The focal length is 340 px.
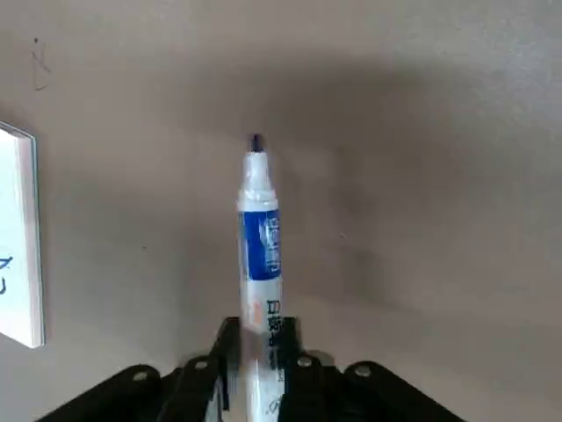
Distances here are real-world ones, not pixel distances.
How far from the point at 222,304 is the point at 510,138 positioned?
18.2 centimetres

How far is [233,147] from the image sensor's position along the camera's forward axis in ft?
0.598

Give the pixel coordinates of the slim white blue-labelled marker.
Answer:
(261, 255)

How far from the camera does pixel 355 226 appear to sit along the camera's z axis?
6.80 inches

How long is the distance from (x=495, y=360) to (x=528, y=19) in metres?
0.153

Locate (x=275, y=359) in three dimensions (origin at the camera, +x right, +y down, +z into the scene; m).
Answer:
(-0.003, 0.058, 0.134)

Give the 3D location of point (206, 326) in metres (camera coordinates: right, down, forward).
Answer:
(-0.053, 0.079, 0.236)

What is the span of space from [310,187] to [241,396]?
0.359 feet

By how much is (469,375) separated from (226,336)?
0.440 feet

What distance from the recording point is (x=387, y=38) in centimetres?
14.0

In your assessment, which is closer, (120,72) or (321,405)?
(321,405)

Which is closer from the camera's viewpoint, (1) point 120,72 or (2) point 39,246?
(1) point 120,72

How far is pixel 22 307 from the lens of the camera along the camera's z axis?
0.297m

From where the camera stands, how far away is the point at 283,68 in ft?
0.522

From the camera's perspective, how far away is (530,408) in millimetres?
172

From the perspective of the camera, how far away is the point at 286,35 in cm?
15.4

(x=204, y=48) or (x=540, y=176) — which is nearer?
(x=540, y=176)

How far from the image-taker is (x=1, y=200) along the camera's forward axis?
25.6cm
